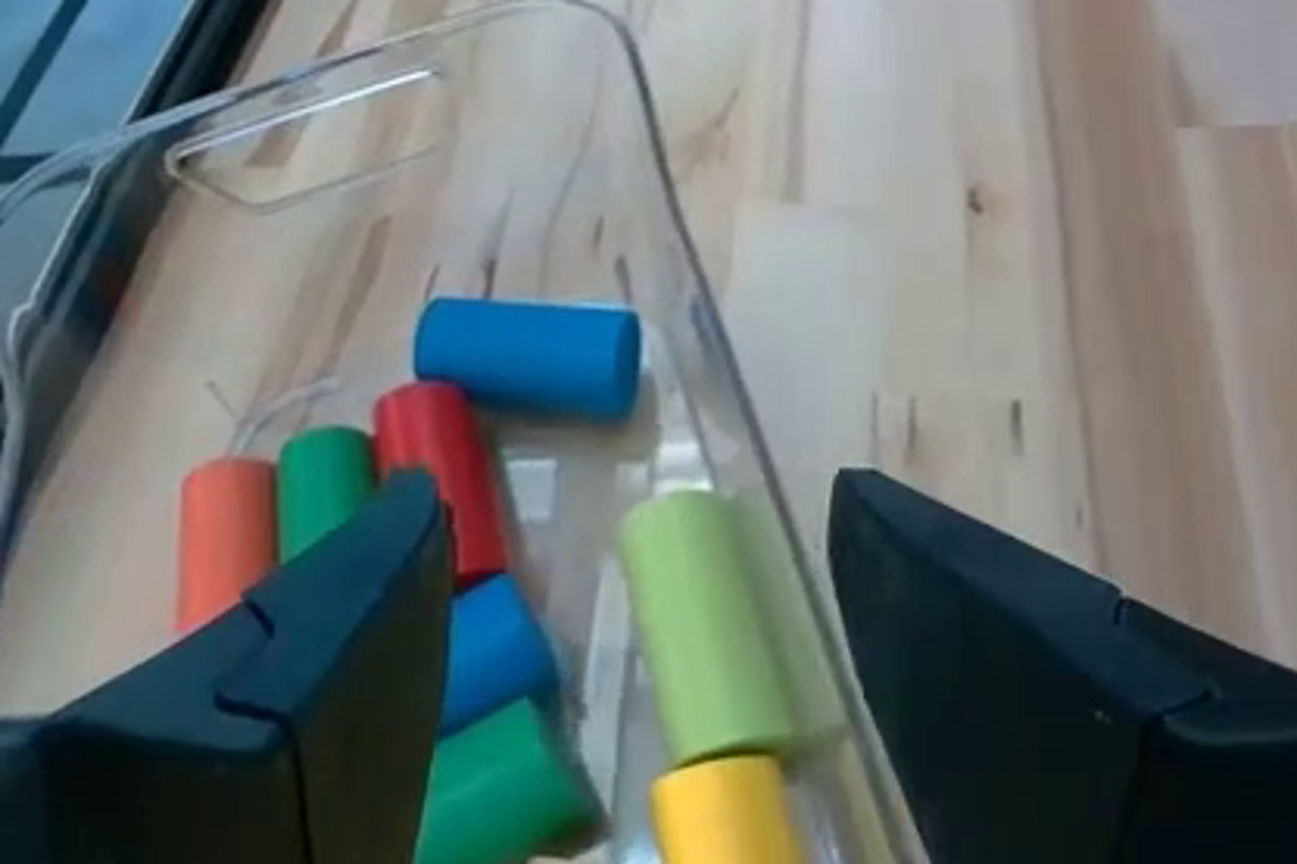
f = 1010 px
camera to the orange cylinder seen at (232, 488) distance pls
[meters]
The depth is 0.282 meters.

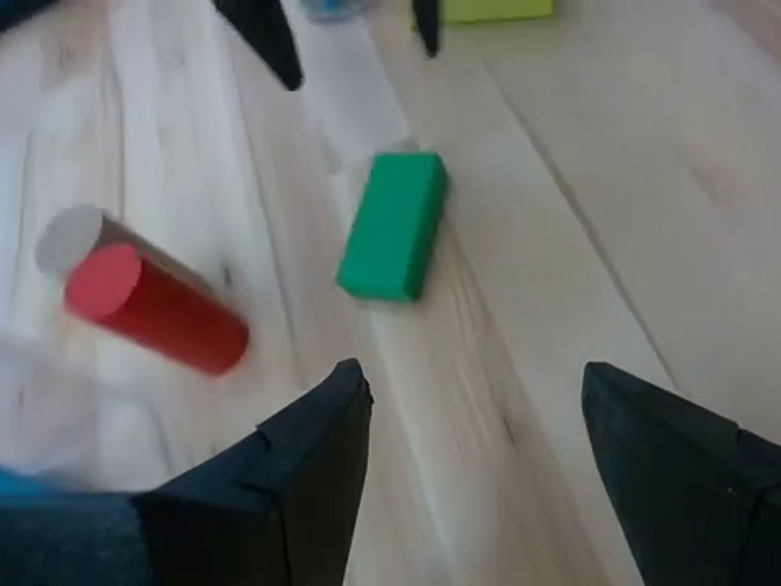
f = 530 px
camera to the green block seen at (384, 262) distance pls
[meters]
The depth is 0.199 meters.

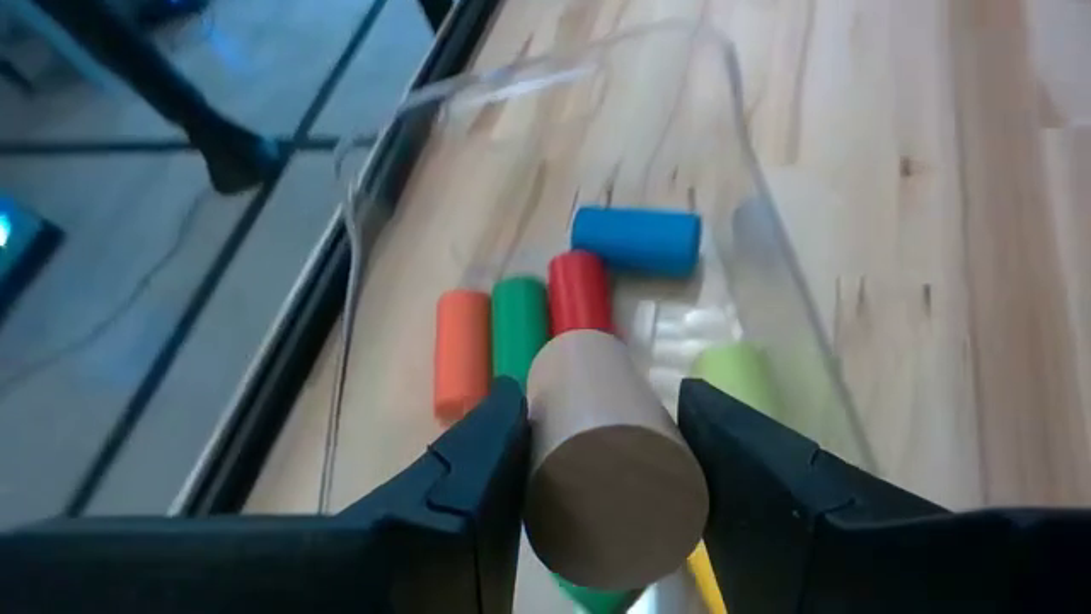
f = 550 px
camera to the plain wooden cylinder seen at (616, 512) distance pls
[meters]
The depth is 0.086 meters.

